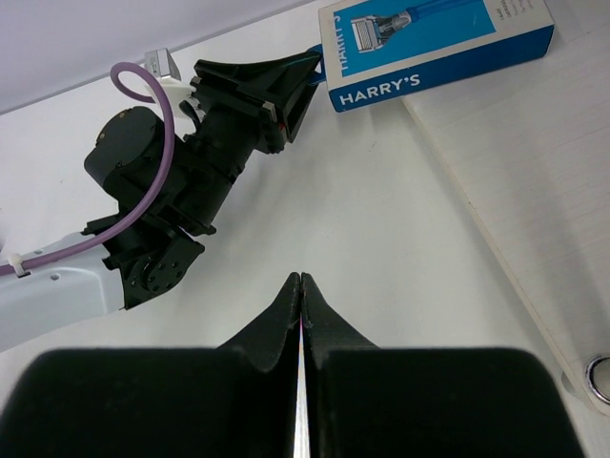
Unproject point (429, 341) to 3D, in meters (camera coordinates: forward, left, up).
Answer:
(0.328, -0.111, -0.098)

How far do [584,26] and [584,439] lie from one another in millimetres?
335

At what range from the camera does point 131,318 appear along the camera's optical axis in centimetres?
44.2

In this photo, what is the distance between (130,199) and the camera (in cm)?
28.2

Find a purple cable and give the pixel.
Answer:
(169, 135)

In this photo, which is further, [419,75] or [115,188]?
[419,75]

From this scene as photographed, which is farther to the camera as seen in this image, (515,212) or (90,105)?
(90,105)

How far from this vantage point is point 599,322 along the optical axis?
0.24 meters

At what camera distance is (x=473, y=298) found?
32.9 cm

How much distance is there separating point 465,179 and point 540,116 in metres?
0.08

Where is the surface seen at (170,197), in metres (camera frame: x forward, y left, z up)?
(0.297, 0.106, 0.026)

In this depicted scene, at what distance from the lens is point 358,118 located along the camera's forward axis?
44.1 centimetres

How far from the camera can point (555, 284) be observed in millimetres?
255

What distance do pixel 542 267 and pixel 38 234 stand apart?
641 mm

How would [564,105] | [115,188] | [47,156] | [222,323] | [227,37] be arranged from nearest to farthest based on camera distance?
1. [115,188]
2. [564,105]
3. [222,323]
4. [227,37]
5. [47,156]

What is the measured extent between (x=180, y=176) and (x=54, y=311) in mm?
138

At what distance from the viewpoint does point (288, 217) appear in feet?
1.39

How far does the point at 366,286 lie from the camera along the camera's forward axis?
1.195 feet
